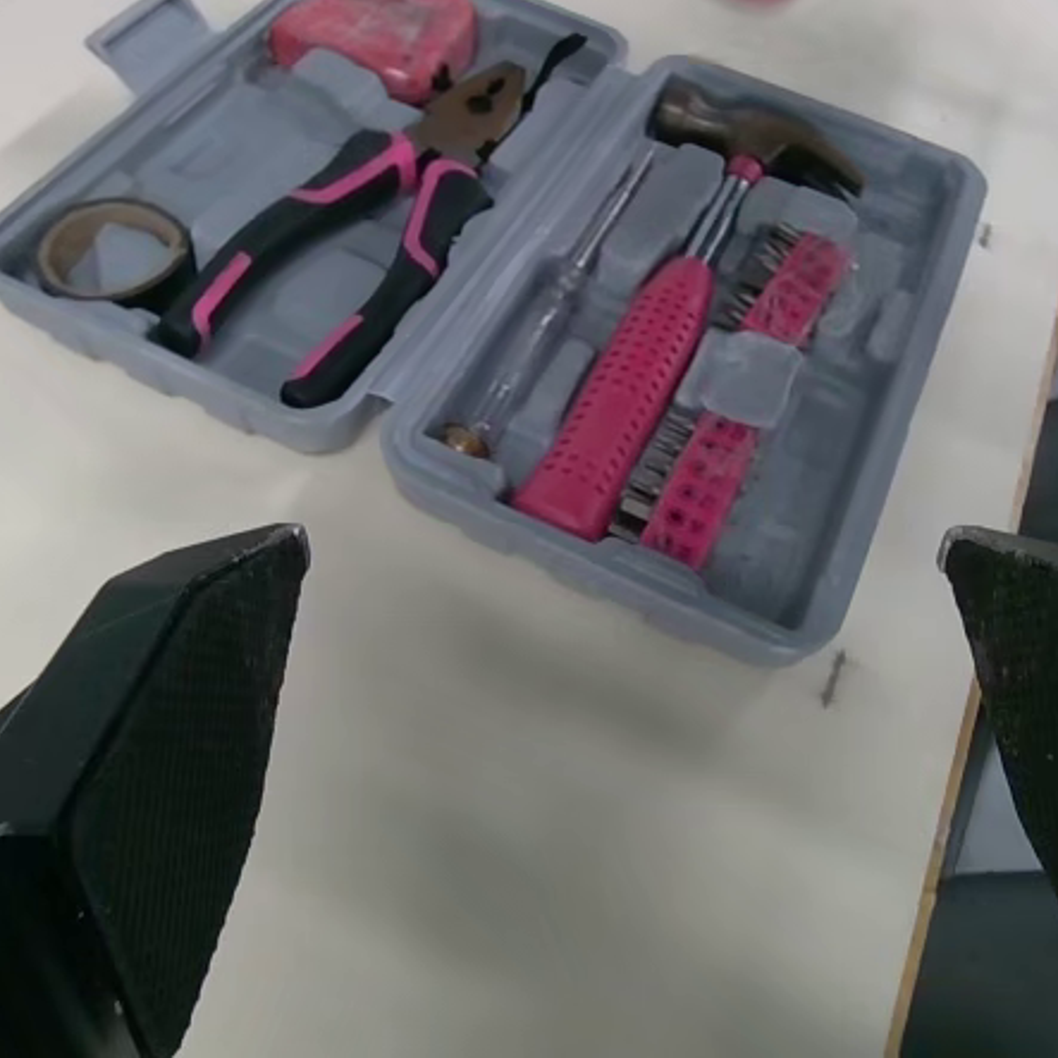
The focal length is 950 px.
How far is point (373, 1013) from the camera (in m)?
0.178
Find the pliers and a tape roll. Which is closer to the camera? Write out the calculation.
Pliers: at (435, 156), depth ~ 29.2 cm
Tape roll: at (122, 251), depth ~ 26.2 cm
Compare the depths: 26.2 < 29.2
Closer to the camera: tape roll
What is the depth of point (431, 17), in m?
0.321
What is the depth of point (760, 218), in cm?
29.0
